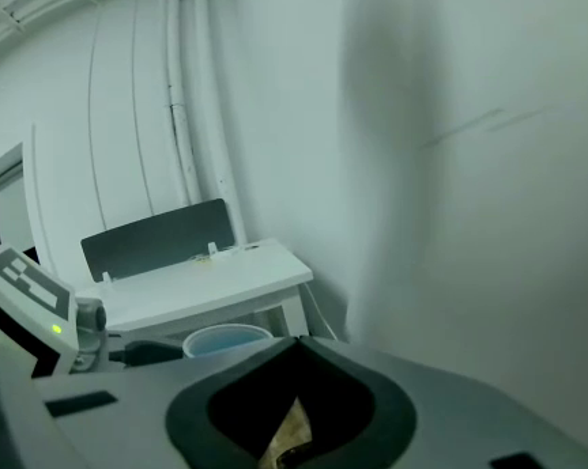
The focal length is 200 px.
Point (385, 123) or point (193, 302): which one is nearer the camera?
point (385, 123)

Point (124, 182) or point (226, 268): which one is nearer the camera?
point (226, 268)

Find the depth of point (221, 162). (Unit: cm) Leave out the unit.
97.9

